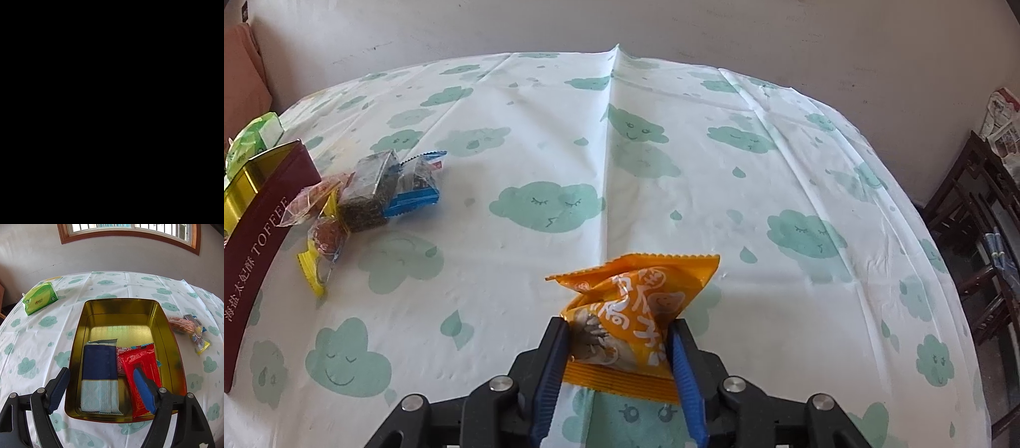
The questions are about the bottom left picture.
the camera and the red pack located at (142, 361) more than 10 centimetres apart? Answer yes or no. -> Yes
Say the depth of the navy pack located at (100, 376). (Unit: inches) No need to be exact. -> 6 inches
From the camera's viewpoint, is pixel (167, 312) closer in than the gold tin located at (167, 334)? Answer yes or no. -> No
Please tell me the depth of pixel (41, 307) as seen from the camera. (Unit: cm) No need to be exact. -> 31 centimetres
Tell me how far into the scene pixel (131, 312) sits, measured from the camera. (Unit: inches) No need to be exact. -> 10 inches
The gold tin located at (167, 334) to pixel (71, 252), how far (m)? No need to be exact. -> 1.27 metres
